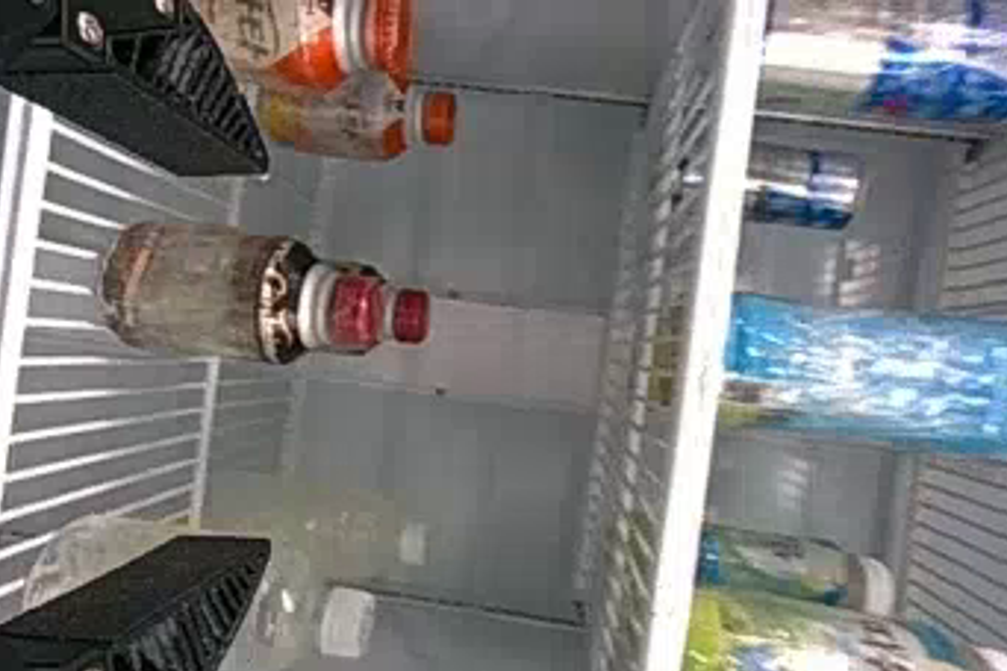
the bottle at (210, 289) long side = 19.5 cm
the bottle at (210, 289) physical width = 6.1 cm
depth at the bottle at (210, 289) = 30.1 cm
